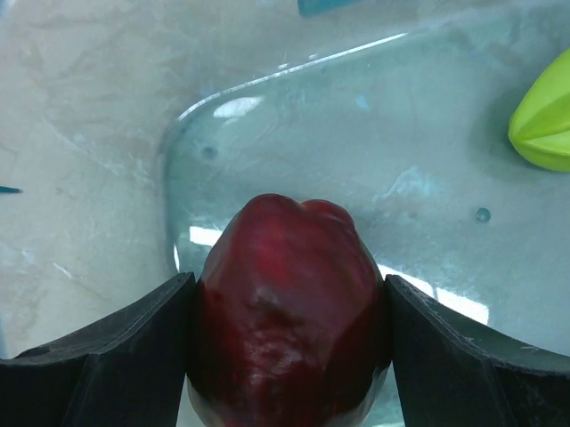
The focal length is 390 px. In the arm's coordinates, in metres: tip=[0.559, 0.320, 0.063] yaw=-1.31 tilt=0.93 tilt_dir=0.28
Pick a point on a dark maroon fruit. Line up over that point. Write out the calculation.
Dark maroon fruit: at (289, 303)
Spot straight below the gripper: (292, 287)
Gap right in the image ≈ -0.001 m
Gap up in the image ≈ -0.002 m
Image right, in the arm's axes = (cos(yaw), sin(yaw)) = (cos(-1.31), sin(-1.31)) = (0.258, -0.966)
Image up, in the arm's axes = (-sin(yaw), cos(yaw)) = (0.966, 0.258)
Move = gap right × image right + gap up × image up = -0.001 × (0.258, -0.966) + (-0.002) × (0.966, 0.258) = (-0.002, 0.000) m
Goal = tip + move = (0.559, 0.320) + (-0.002, 0.000) = (0.557, 0.320) m
Length of the move = √((-0.002)² + 0.000²) = 0.002 m
Lined up before the move (within 0.02 m)? 0.002 < 0.02, so yes
